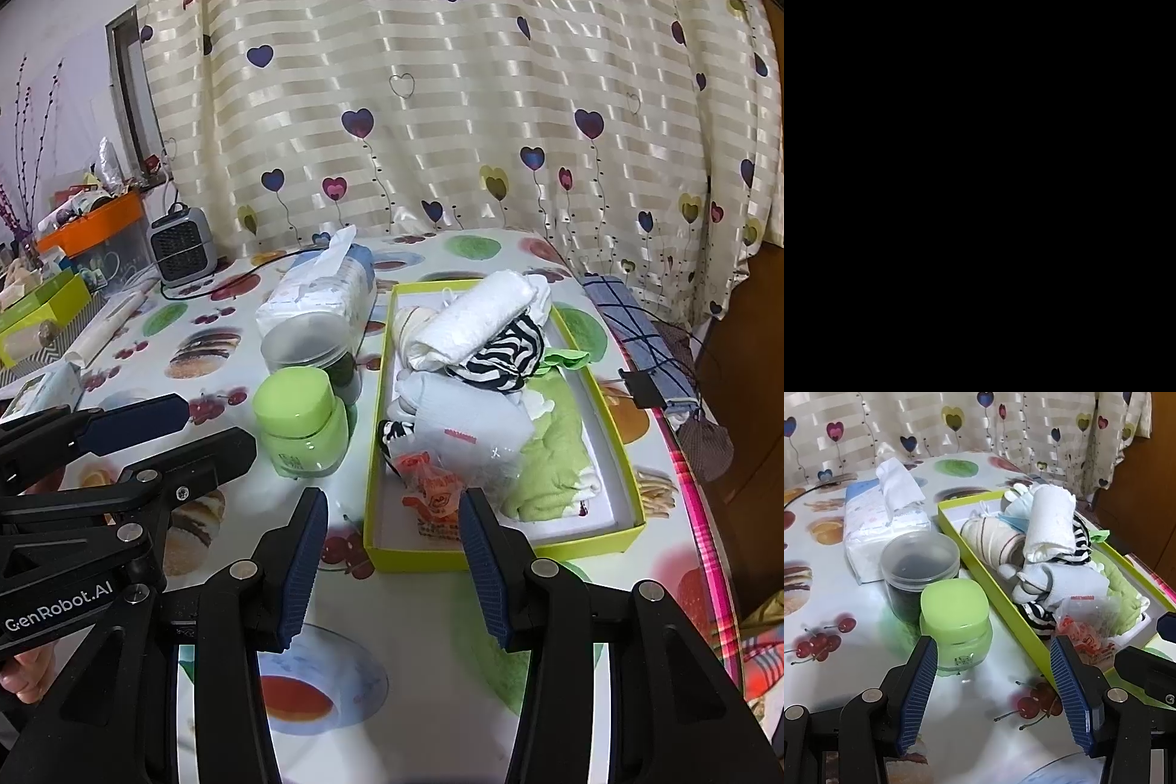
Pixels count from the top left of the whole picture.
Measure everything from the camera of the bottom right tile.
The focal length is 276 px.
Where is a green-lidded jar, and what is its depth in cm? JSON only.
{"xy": [955, 625], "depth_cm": 17.7}
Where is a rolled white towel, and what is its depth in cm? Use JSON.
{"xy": [1049, 526], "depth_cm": 22.6}
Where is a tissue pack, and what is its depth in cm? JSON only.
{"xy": [881, 517], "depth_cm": 24.9}
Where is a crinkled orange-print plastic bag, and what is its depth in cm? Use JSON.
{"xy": [1087, 629], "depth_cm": 21.6}
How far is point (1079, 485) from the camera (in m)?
1.024
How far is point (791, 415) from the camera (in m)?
0.409
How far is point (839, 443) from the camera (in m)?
0.527
